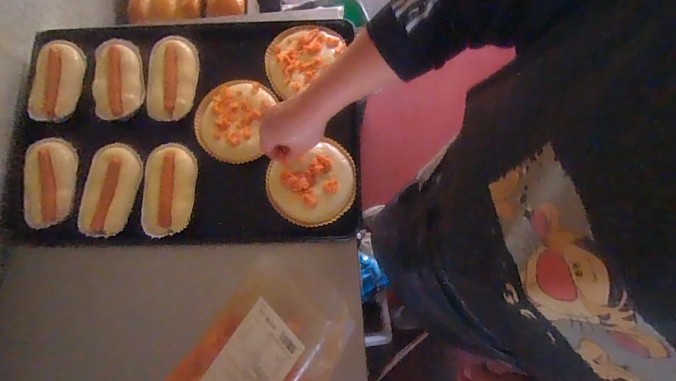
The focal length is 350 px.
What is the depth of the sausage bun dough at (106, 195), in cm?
57.9
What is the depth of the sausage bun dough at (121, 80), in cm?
62.4
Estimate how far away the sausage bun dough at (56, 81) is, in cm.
63.2
